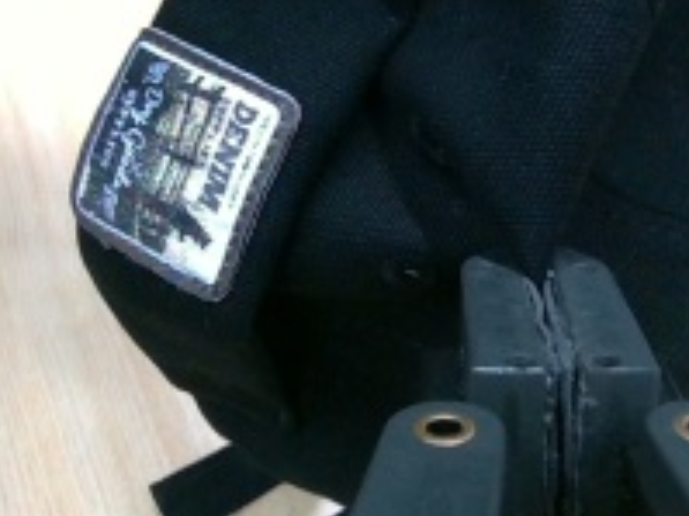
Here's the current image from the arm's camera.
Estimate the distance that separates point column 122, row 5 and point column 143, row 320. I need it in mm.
I get 276 millimetres.
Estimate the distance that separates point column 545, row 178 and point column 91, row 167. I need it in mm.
I get 71 millimetres.
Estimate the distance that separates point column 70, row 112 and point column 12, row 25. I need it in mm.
I get 75 millimetres.
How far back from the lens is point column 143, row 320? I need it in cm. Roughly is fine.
Maybe 13 centimetres.
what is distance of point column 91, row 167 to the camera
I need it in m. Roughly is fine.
Approximately 0.12 metres.
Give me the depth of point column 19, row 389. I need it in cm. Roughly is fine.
The camera is 23 centimetres from point column 19, row 389.
